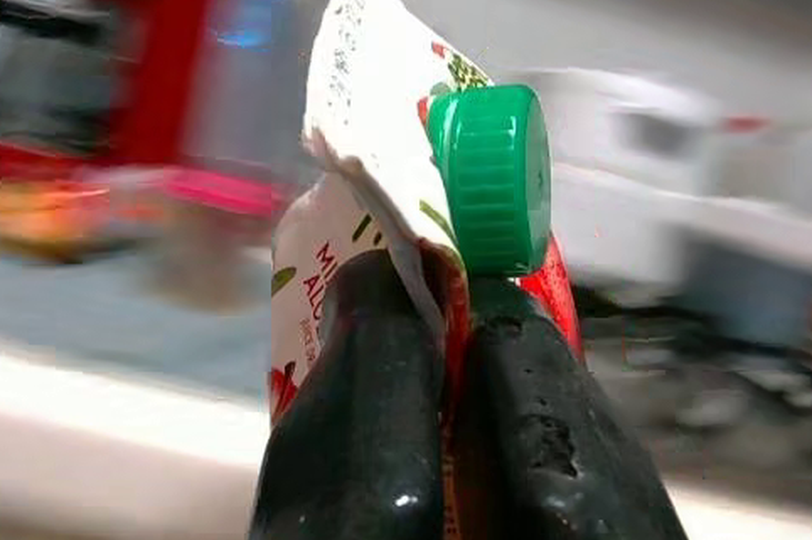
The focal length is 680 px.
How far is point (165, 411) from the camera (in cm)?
23.4
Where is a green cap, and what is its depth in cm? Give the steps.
Pixel: (486, 132)
Endpoints: (476, 88), (522, 274)
Apparent size = √((522 - 476)² + (274 - 88)²) = 192 px
Real size ≈ 2.6 cm
Distance from the camera = focal length · real size / apparent size = 680 · 2.6 / 192 = 9.2 cm
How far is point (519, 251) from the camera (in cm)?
8.6
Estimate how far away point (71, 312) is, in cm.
29.2
